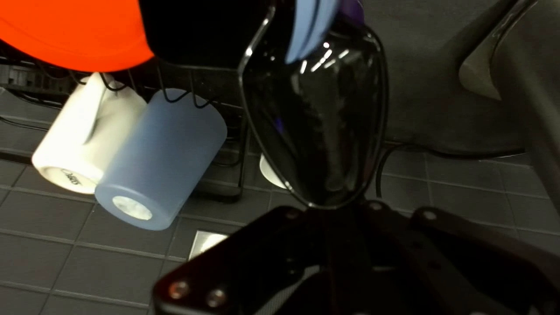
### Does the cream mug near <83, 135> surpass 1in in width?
yes

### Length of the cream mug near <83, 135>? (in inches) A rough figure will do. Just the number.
4

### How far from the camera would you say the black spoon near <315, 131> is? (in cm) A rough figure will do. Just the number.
11

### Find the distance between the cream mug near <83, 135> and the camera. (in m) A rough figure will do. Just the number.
0.28

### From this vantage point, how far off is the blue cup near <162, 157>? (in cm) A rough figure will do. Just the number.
29

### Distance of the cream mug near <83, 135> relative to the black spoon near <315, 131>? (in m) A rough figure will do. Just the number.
0.25

